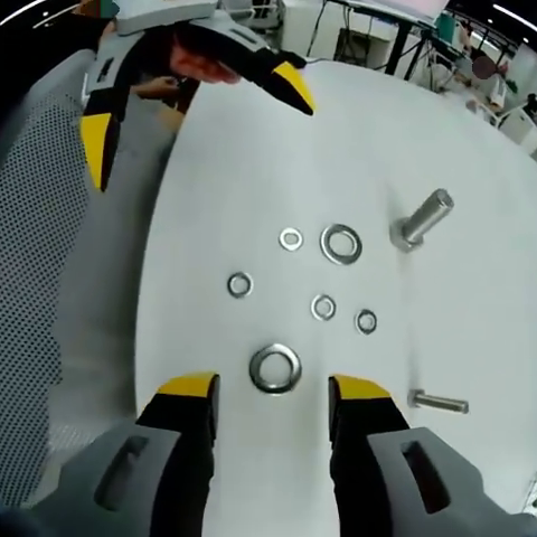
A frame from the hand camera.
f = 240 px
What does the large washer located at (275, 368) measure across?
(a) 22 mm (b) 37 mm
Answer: b
